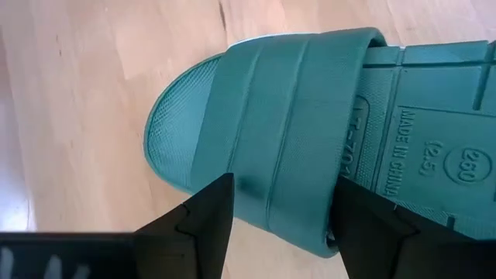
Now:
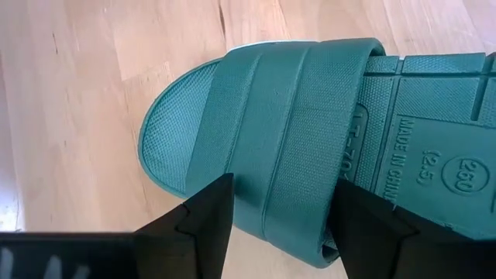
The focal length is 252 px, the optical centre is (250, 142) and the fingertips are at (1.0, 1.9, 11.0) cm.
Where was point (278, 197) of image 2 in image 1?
[281, 190]
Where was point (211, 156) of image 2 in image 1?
[215, 151]
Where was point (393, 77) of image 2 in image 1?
[393, 68]
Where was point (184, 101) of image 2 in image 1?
[186, 97]
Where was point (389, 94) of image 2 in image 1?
[390, 86]
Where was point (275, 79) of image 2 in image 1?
[276, 72]
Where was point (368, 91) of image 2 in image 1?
[368, 82]
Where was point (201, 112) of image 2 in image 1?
[204, 108]
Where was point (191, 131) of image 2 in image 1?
[195, 127]
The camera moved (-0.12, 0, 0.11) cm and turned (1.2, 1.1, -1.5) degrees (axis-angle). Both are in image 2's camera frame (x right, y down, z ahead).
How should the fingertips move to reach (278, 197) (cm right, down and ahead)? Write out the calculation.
In image 1: (281, 190)
Lens distortion: small
Corrected for the turn = (281, 190) rotated by (-1.2, -1.1, 1.5) degrees = (275, 196)
Parallax in x = 275 − 278 = -3 px, too small to triangulate
Depth ≈ 10.1 cm
Right of the camera = (x − centre x) × depth ÷ focal length = (278 − 250) × 10.1 ÷ 252 = 1.1 cm
Down from the camera = (y − centre y) × depth ÷ focal length = (197 − 142) × 10.1 ÷ 252 = 2.2 cm
Offset = (right, down, depth) − fingertips = (1.1, 2.2, 10.1) − (1.0, 1.9, 11.0) = (0.1, 0.3, -0.9) cm
Between the fingers? yes
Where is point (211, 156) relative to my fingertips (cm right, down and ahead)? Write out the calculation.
In image 1: (215, 151)
Lens distortion: small
Corrected for the turn = (215, 151) rotated by (-1.2, -1.1, 1.5) degrees = (210, 155)
Parallax in x = 210 − 211 = -1 px, too small to triangulate
Depth ≈ 12.0 cm
Right of the camera = (x − centre x) × depth ÷ focal length = (211 − 250) × 12.0 ÷ 252 = -1.9 cm
Down from the camera = (y − centre y) × depth ÷ focal length = (156 − 142) × 12.0 ÷ 252 = 0.7 cm
Offset = (right, down, depth) − fingertips = (-1.9, 0.7, 12.0) − (1.0, 1.9, 11.0) = (-2.9, -1.2, 1.0) cm
Between the fingers? maybe
